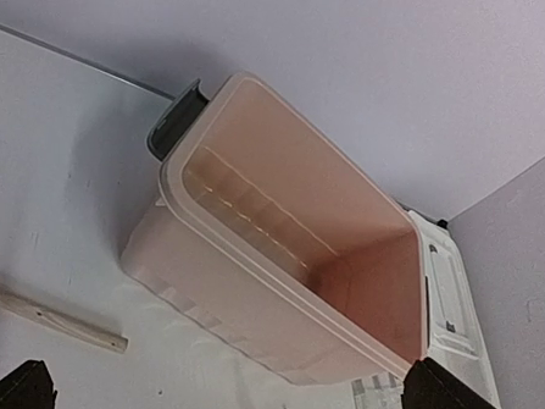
Estimate how far the spot at (x=235, y=65) lies from the spot at (x=196, y=263) in the physical scene. Report lengths in centimeters.
Answer: 32.9 centimeters
Estimate how far the spot at (x=387, y=250) lies from the spot at (x=285, y=392) in the physical scene. Report lengths in centimeters.
Answer: 20.6 centimeters
Estimate how far the spot at (x=106, y=131) lies from the spot at (x=32, y=147) in the physical scene. Report lengths in centimeters.
Answer: 9.7 centimeters
